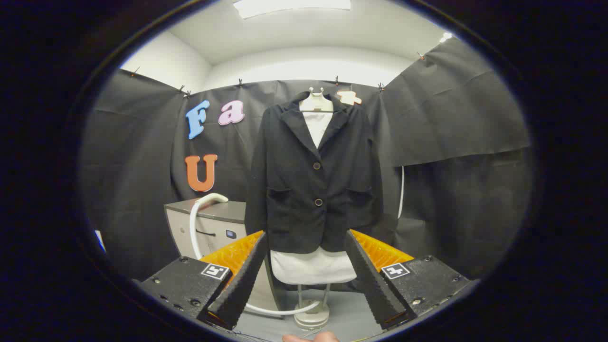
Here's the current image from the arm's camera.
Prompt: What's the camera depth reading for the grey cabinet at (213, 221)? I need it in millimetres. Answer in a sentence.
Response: I'd estimate 464mm.

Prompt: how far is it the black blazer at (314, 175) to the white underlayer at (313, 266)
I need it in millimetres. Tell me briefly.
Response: About 347mm, straight-line.

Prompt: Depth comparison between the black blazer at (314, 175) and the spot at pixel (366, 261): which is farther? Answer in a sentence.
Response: That's the black blazer at (314, 175).

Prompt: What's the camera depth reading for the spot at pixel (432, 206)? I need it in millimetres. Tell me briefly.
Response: Looks like 643mm.

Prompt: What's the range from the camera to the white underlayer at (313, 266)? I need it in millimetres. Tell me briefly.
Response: Around 404mm.

